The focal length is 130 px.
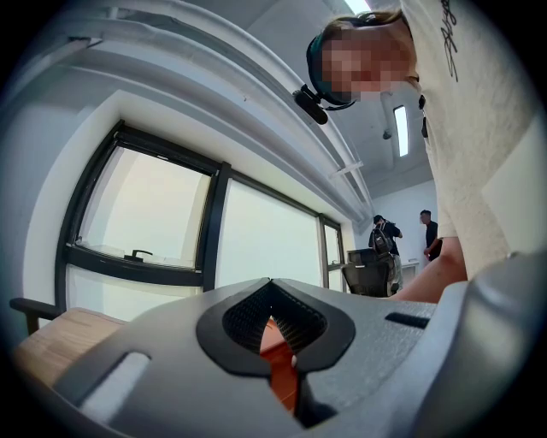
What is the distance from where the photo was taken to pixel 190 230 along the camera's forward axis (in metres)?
0.784

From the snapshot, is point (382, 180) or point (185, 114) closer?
point (185, 114)

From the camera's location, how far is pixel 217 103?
0.701m

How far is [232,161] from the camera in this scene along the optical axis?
0.984 m

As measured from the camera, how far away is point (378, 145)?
7.188ft

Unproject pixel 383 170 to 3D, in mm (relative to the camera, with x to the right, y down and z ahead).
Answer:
(3072, -1314, 2856)

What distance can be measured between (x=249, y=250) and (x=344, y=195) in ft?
5.688

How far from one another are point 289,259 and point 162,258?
116.4cm

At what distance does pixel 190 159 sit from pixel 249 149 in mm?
442

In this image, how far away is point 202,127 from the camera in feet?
2.158

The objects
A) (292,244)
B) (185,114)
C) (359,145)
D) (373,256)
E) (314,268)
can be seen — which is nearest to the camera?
(185,114)

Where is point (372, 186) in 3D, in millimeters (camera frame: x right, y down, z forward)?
(2733, -850, 3022)

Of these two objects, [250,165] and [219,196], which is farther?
[250,165]

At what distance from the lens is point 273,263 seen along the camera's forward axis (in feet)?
4.009

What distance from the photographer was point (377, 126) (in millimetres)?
1783

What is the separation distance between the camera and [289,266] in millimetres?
1360

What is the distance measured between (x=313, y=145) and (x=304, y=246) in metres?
1.200
